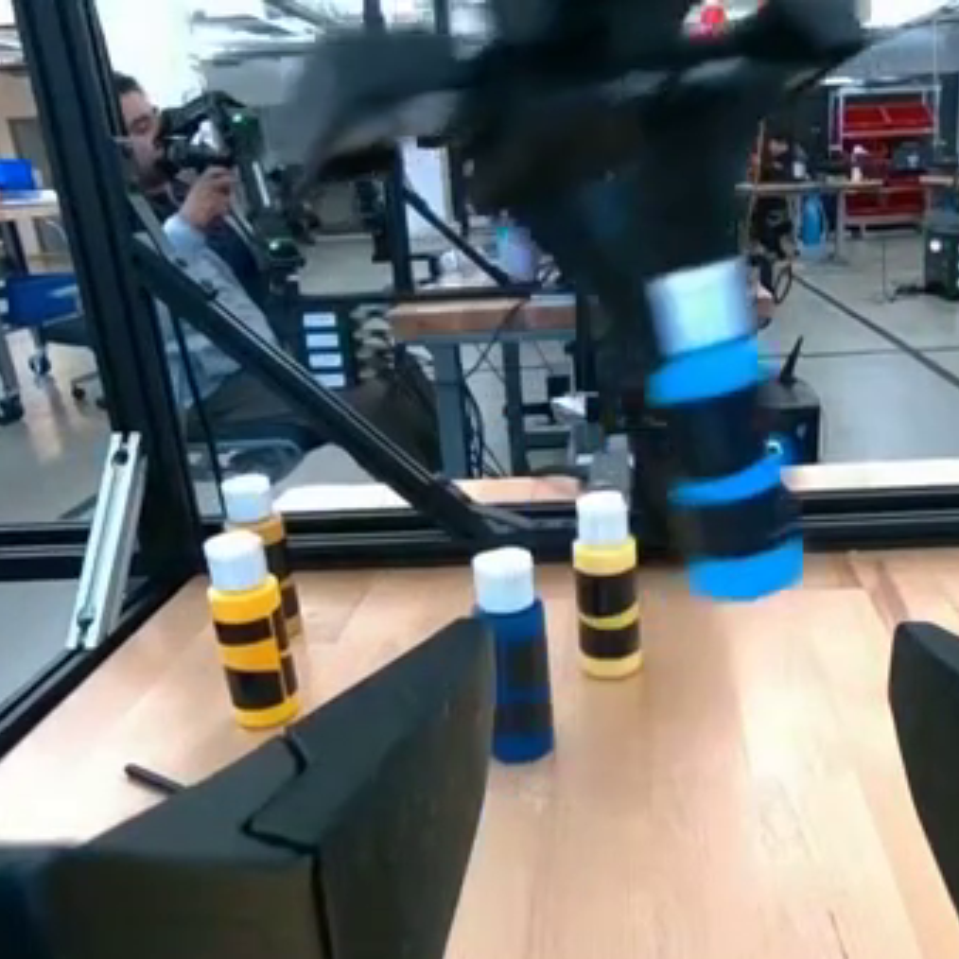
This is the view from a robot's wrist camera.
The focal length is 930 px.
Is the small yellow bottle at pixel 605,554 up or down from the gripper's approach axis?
It's down in the gripper's frame.
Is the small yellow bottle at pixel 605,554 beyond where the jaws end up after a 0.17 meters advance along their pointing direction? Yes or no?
Yes
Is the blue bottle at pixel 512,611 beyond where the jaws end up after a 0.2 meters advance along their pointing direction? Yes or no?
Yes
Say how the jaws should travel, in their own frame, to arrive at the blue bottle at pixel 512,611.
It's 5.8 centimeters to the left, 13.5 centimeters down and 27.5 centimeters forward.
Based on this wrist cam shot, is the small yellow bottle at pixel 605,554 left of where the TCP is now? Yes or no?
Yes
